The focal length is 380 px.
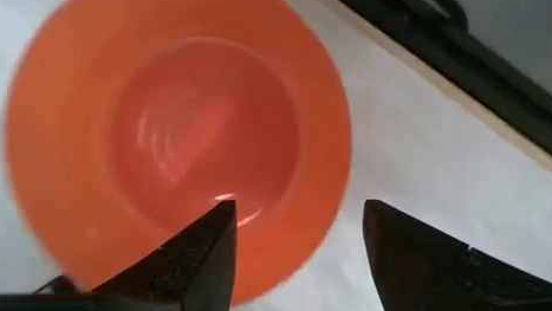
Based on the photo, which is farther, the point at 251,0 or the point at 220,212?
the point at 251,0

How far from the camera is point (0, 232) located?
0.653ft

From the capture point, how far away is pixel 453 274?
0.215ft

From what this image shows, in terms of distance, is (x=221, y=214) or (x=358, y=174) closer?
(x=221, y=214)

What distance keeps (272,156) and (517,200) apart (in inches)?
4.87

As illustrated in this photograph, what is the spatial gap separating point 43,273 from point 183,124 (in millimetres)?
110

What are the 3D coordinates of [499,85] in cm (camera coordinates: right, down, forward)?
(10.9, -3.4, 18.9)

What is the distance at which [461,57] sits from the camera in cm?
18.9

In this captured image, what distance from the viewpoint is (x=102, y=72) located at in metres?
0.188

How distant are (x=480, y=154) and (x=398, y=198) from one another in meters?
0.046

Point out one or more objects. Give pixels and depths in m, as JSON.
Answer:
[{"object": "red bowl", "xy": [180, 123], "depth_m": 0.192}]

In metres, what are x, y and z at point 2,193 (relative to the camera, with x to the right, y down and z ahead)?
(-0.146, 0.020, 0.198)

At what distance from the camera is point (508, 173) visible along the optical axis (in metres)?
0.192

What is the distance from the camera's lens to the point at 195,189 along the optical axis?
19.3 cm

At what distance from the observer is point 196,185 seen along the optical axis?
0.192 m

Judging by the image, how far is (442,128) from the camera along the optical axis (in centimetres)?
19.2

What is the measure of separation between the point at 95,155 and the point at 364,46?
0.146 m

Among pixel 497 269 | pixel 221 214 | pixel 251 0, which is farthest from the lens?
pixel 251 0
